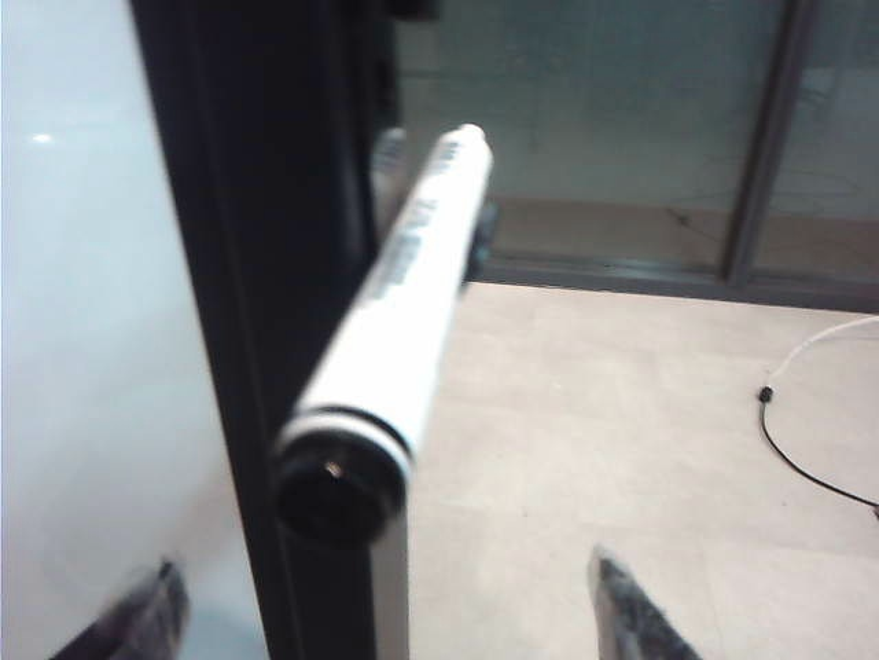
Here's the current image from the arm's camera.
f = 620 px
In the wrist camera frame, the gripper points at the pen @ (392,311) by going up.
The approach depth from the fingertips to the pen @ (392,311) is about 0.5 inches.
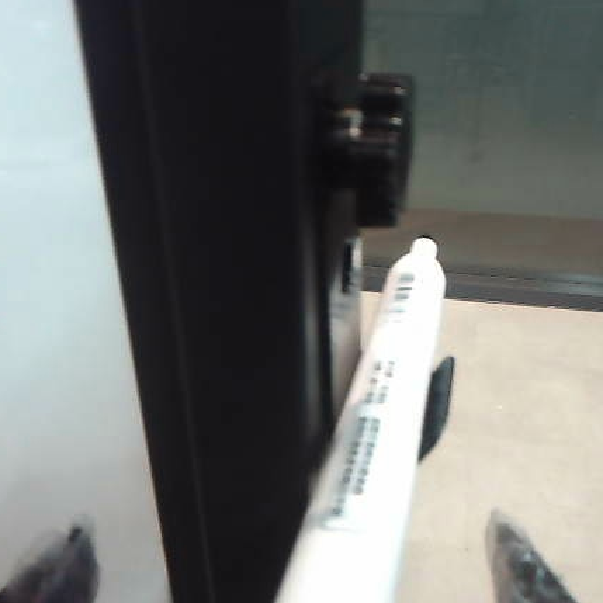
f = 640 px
In the wrist camera frame, the gripper points at the black knob @ (367,135) by going up.
The approach depth from the fingertips to the pen @ (373,429) is about 0.5 inches.
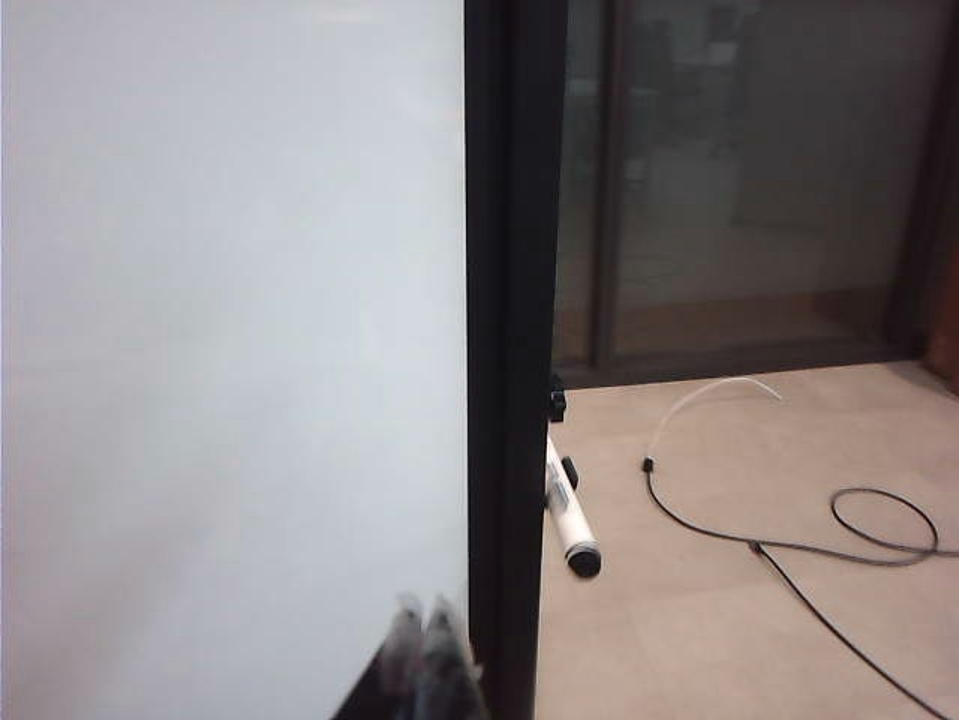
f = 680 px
The approach depth from the fingertips to the glossy pale whiteboard @ (227,332) is about 7.6 inches.
